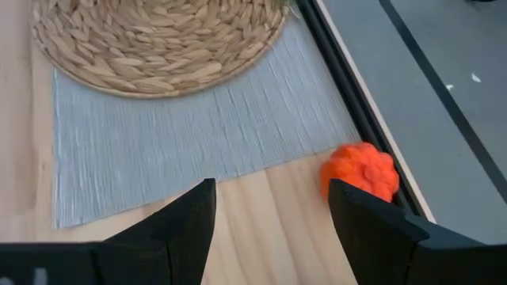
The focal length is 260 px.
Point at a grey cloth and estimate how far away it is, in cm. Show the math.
Position in the image: (139, 147)
Endpoints: (55, 151), (326, 69)
Size in the image = sqrt((326 - 55)^2 + (151 - 69)^2) = 283 px
Actual size: about 35.9 cm
Distance = focal length * actual size / size in the image = 260 * 35.9 / 283 = 33.0 cm
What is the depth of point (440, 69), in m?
1.41
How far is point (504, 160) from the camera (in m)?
1.23
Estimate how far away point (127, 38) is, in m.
0.35
